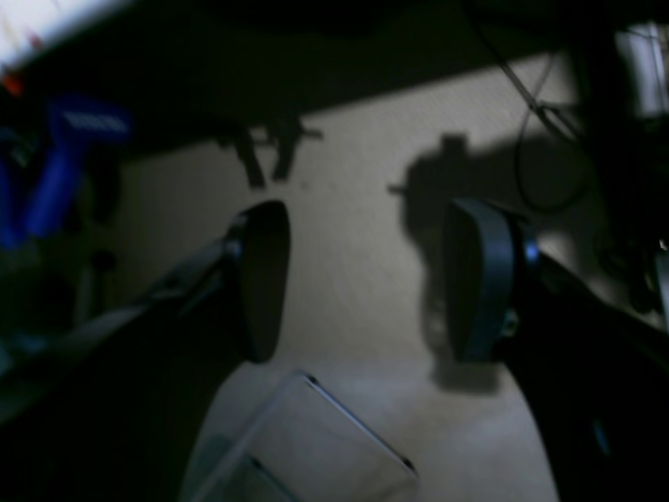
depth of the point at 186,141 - 38 cm
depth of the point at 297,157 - 33 cm
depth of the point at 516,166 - 25 cm
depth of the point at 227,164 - 36 cm
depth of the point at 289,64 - 31 cm
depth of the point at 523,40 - 23 cm
